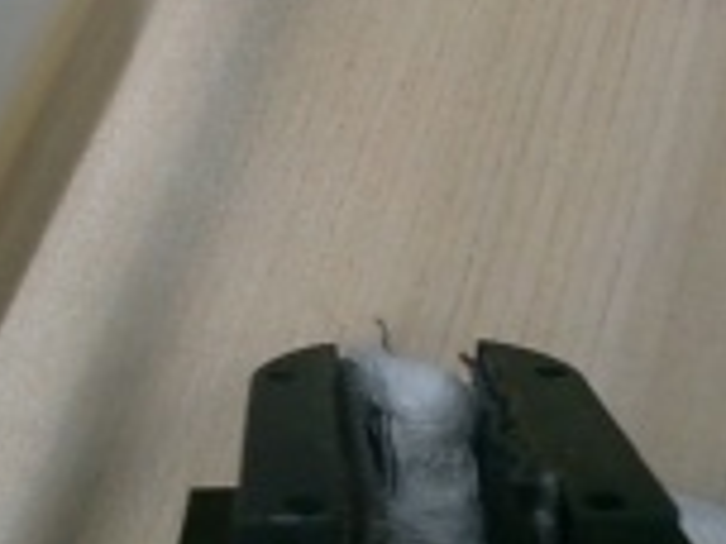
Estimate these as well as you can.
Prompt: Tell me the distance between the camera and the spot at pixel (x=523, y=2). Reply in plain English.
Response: Depth: 13.4 centimetres.

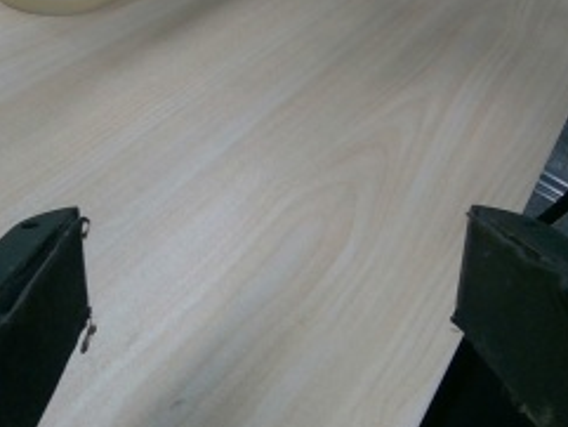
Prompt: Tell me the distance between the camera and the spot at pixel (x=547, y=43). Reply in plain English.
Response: Depth: 31.8 centimetres.

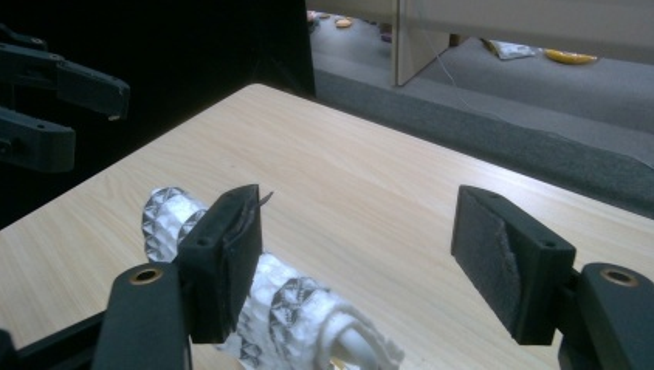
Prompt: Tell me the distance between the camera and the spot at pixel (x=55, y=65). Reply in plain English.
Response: Depth: 20.3 centimetres.

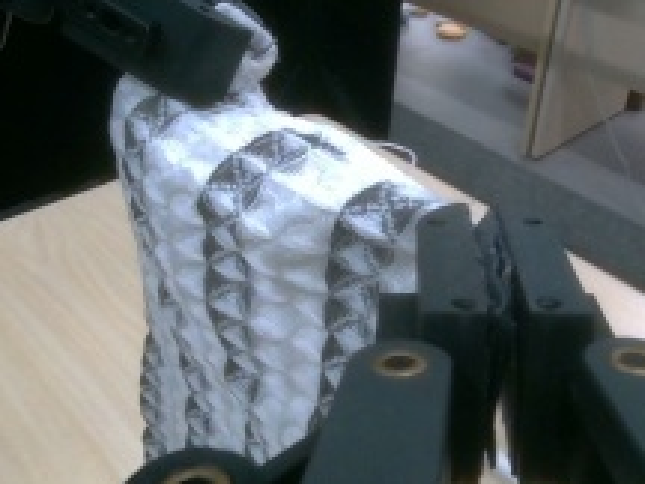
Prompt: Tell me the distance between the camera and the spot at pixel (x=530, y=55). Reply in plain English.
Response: Depth: 243.3 centimetres.

